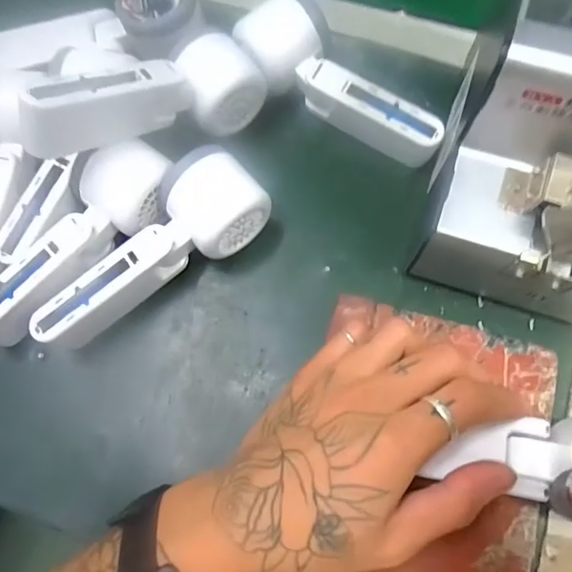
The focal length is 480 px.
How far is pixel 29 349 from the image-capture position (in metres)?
0.332

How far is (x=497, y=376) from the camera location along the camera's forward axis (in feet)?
0.896

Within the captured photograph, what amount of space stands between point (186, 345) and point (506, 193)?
0.715ft

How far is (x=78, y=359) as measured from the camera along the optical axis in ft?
1.057

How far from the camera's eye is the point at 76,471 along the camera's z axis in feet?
0.961

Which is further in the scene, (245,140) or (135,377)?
(245,140)

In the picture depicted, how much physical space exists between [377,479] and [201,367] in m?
0.156

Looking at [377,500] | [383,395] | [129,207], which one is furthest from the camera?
[129,207]

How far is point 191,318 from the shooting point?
33.0 centimetres

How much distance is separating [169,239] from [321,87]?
147mm

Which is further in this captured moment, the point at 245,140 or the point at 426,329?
the point at 245,140

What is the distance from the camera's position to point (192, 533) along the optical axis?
22.2 cm

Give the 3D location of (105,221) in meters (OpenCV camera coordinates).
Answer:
(-0.118, -0.042, 0.314)

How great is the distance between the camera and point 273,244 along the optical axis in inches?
13.41

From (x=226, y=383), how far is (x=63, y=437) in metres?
0.105

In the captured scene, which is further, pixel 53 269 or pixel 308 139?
pixel 308 139

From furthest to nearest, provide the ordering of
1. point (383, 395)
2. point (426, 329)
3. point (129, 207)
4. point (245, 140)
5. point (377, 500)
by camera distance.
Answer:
point (245, 140) → point (129, 207) → point (426, 329) → point (383, 395) → point (377, 500)

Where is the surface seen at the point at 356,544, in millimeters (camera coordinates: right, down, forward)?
(30, 111, 206)

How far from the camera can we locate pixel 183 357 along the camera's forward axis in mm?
324

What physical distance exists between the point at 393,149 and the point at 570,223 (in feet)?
0.429

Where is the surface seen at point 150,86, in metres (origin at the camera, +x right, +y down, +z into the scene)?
(-0.083, -0.123, 0.296)

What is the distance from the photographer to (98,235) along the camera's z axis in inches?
12.37

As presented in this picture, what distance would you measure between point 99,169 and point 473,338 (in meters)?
0.252
